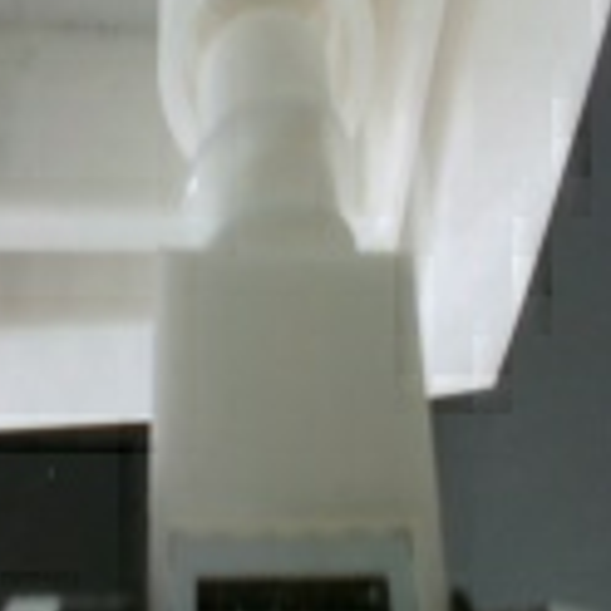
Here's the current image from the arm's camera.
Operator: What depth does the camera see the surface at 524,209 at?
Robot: roughly 14.0 cm
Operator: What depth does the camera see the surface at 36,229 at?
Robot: roughly 13.5 cm
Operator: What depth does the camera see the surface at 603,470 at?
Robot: roughly 25.0 cm
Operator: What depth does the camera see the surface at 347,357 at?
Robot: roughly 8.2 cm
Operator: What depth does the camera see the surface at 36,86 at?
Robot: roughly 14.1 cm
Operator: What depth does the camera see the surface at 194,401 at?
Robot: roughly 8.0 cm
